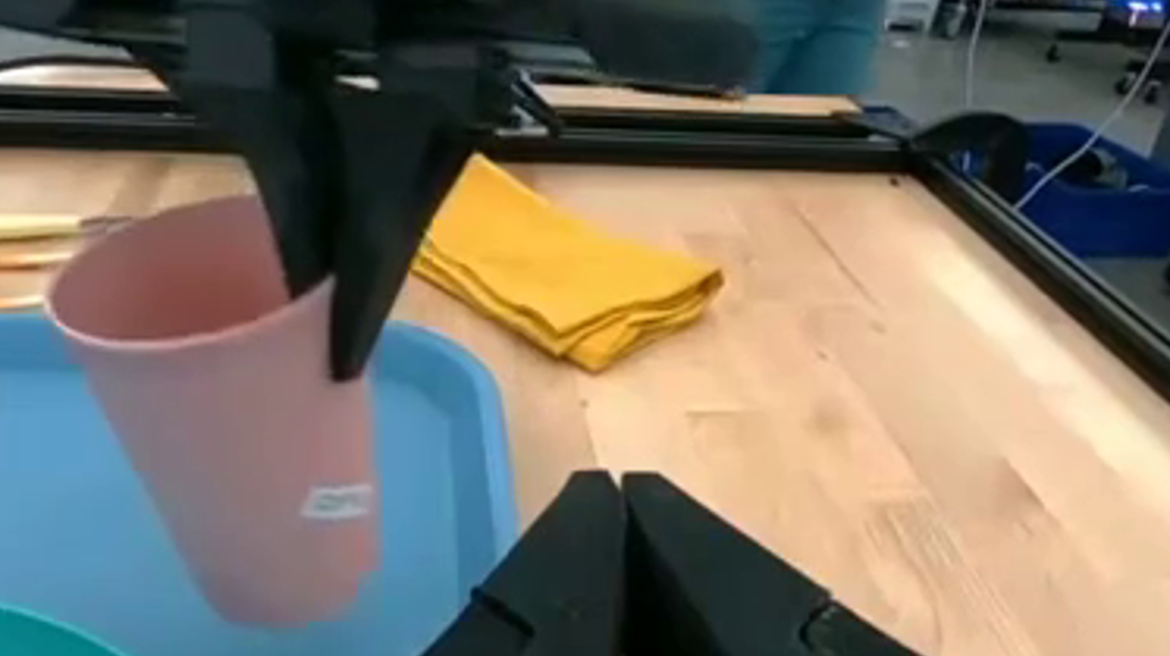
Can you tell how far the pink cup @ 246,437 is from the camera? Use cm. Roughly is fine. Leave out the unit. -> 24
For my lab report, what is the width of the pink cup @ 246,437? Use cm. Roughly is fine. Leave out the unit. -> 5
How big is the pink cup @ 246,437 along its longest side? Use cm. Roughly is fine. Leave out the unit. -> 12
